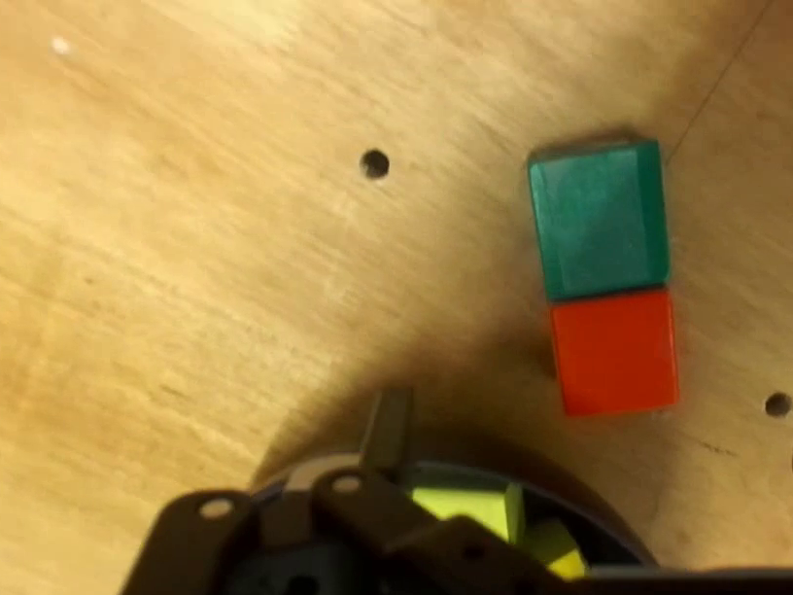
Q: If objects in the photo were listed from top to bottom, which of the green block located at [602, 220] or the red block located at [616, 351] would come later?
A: The red block.
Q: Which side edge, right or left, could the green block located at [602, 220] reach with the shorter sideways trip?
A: Right.
